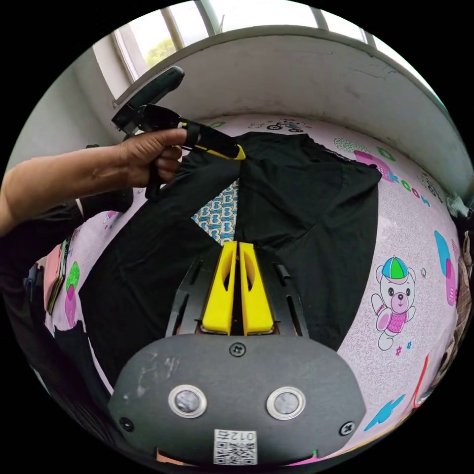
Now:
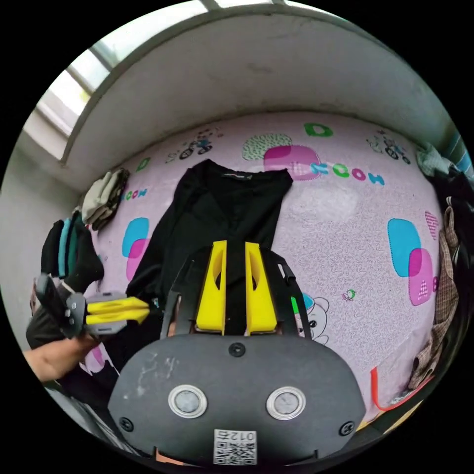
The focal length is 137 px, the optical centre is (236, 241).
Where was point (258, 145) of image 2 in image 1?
[347, 145]
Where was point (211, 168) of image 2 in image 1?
[309, 142]
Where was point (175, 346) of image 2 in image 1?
on the gripper
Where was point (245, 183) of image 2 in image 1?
[345, 162]
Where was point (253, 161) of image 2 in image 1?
[346, 152]
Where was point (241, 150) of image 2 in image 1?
[332, 142]
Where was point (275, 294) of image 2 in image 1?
on the gripper
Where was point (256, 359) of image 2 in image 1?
on the gripper
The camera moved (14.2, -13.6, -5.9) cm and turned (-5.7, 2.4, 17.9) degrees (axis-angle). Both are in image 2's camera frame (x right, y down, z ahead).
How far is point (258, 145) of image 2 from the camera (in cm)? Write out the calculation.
In image 1: (347, 145)
Lens distortion: too large to triangulate
Depth by eye: about 29.0 cm
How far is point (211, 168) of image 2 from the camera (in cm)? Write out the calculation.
In image 1: (309, 142)
Lens distortion: too large to triangulate
Depth by eye: about 29.4 cm
